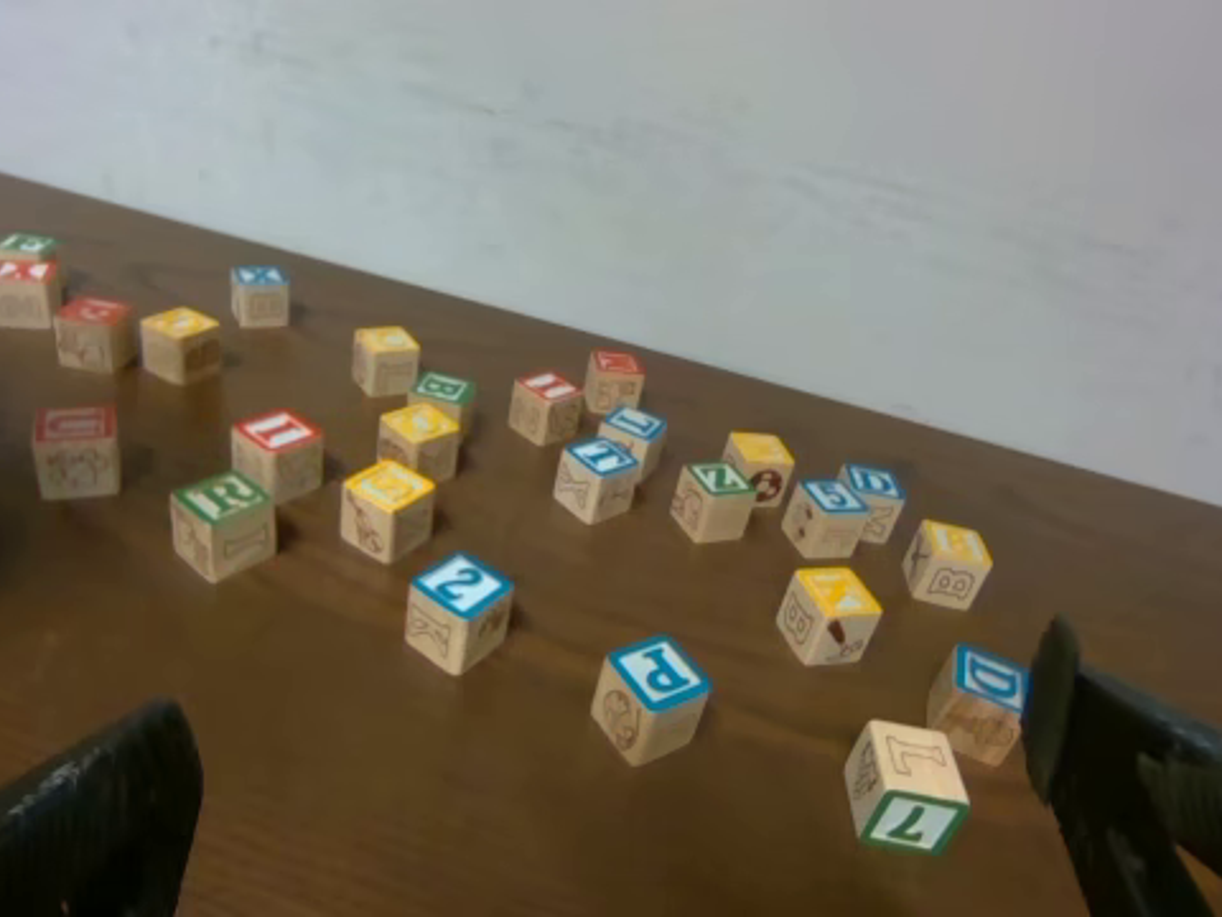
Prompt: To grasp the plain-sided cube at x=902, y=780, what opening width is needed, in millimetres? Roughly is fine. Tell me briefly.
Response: It's about 41 millimetres across.

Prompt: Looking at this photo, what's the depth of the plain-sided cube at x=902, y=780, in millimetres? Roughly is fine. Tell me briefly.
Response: 279 millimetres from the camera.

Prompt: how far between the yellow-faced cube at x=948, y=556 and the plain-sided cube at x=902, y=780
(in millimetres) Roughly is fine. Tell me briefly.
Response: approx 158 millimetres

